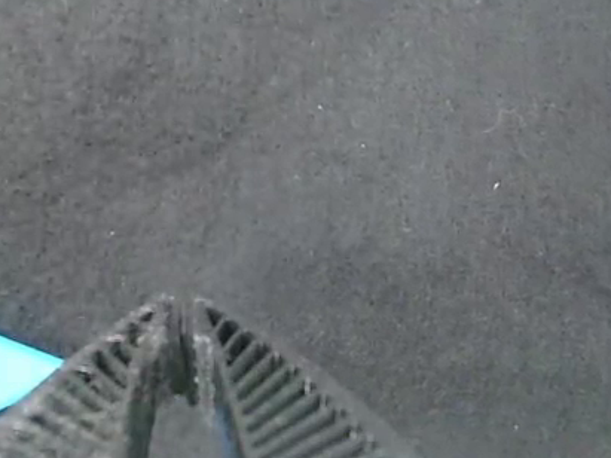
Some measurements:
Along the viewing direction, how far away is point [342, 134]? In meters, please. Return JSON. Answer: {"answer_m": 0.168}
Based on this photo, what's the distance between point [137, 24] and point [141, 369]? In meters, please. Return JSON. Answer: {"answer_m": 0.095}
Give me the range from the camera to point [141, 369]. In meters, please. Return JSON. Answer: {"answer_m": 0.109}
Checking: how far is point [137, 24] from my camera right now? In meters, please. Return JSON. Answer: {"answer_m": 0.166}
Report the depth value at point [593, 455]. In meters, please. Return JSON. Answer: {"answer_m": 0.164}
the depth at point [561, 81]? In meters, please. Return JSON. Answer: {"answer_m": 0.178}
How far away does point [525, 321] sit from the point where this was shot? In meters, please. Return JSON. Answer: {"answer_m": 0.167}
